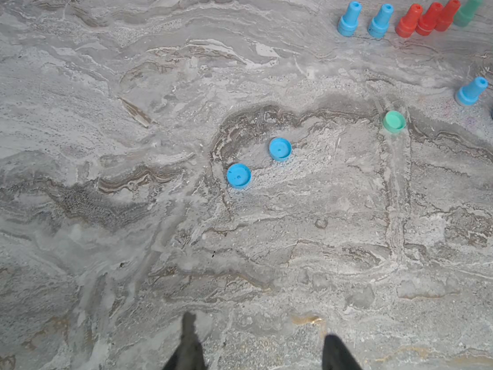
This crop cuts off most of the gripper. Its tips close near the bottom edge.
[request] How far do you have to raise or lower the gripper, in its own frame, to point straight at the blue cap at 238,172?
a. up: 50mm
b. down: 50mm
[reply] b.
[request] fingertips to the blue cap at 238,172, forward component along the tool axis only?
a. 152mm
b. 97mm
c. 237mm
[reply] c.
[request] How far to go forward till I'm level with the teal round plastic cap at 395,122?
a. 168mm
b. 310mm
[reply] b.
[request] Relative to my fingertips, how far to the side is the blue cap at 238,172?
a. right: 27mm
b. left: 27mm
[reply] b.
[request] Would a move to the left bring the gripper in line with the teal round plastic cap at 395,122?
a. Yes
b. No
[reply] b.
